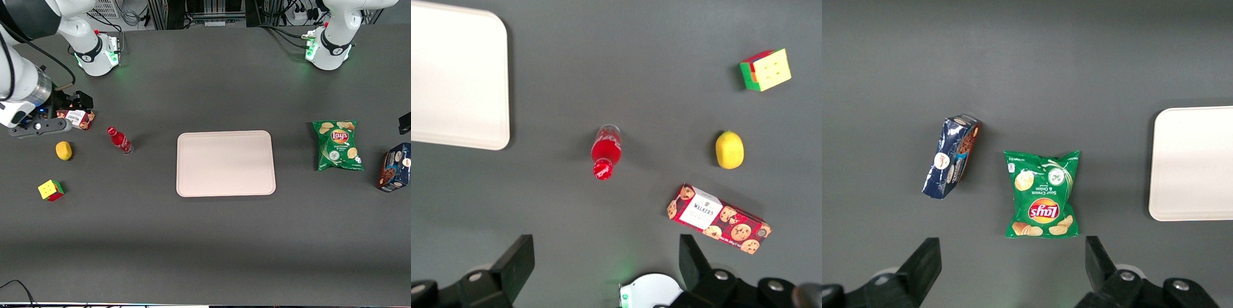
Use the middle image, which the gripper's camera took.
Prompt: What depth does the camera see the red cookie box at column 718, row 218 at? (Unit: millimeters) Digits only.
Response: 565

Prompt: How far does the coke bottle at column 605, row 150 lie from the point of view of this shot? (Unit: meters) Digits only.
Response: 0.409

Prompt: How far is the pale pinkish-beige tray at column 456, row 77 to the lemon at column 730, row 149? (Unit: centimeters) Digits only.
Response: 56.8

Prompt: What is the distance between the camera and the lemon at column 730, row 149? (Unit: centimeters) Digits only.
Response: 50.1

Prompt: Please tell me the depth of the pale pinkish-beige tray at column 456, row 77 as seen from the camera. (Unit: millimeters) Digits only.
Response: 489

